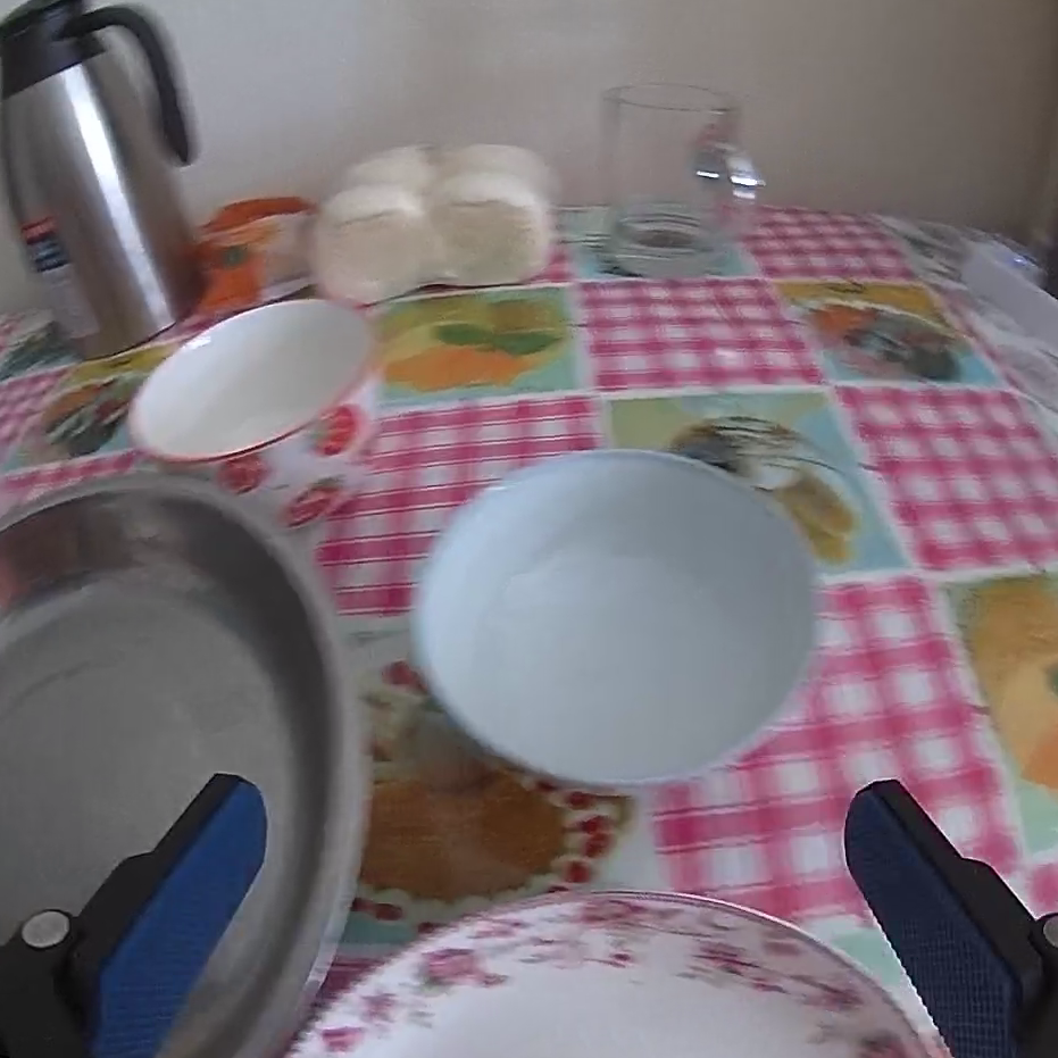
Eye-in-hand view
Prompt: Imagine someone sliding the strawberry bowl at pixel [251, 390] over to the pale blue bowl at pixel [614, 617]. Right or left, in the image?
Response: Right

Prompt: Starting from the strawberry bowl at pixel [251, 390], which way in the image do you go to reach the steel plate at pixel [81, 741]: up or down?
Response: Down

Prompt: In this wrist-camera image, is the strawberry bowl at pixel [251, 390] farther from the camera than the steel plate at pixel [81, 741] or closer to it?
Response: Farther

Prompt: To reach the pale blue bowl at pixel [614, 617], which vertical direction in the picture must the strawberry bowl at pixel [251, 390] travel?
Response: Down

